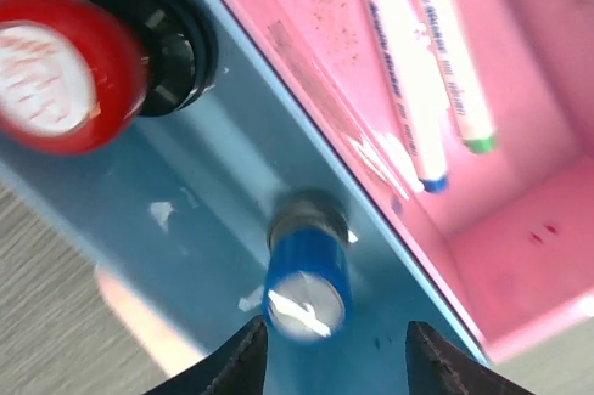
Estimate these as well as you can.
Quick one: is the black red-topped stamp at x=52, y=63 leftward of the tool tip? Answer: Yes
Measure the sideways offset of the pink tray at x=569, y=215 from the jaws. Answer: Right 84mm
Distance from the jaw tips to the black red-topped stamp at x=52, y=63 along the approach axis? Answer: 19mm
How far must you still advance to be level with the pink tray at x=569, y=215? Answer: 44mm
